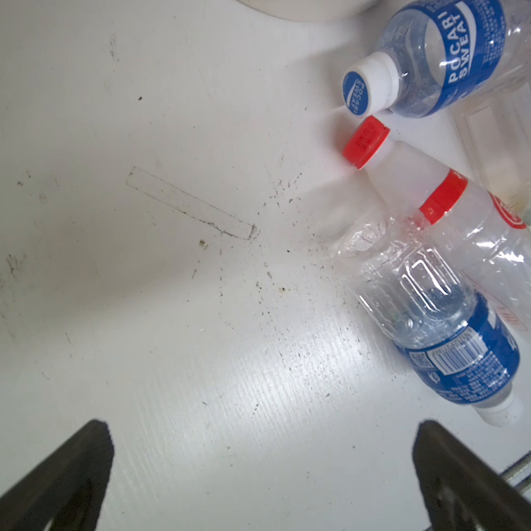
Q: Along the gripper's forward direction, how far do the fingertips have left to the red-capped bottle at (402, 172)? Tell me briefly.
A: 14.1 centimeters from the fingertips.
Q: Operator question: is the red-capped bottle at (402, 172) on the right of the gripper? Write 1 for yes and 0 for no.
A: 1
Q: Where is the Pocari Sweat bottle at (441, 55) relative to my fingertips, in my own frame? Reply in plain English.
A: To get to the Pocari Sweat bottle at (441, 55): 10.1 centimeters to the right, 10.6 centimeters up and 14.3 centimeters forward.
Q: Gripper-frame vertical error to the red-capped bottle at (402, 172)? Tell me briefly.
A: 4.5 centimeters up in the wrist view.
